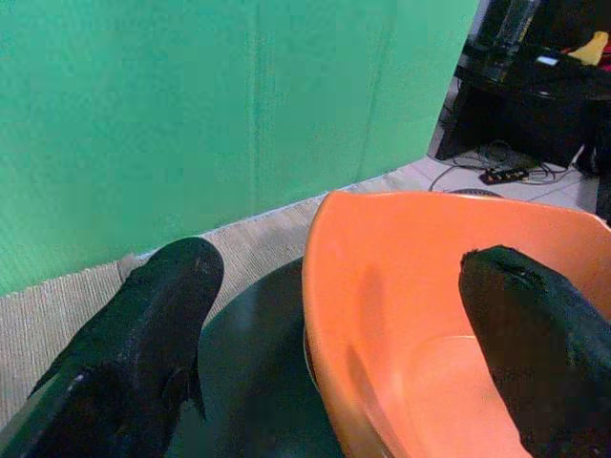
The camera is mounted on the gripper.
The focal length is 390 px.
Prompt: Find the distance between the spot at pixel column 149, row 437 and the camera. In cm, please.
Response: 6.5 cm

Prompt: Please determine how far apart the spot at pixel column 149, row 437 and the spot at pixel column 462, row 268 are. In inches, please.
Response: 3.3 in

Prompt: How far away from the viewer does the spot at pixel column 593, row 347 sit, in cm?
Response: 6.2 cm

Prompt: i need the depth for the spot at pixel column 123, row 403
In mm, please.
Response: 61 mm

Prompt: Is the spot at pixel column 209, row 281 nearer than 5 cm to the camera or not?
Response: No

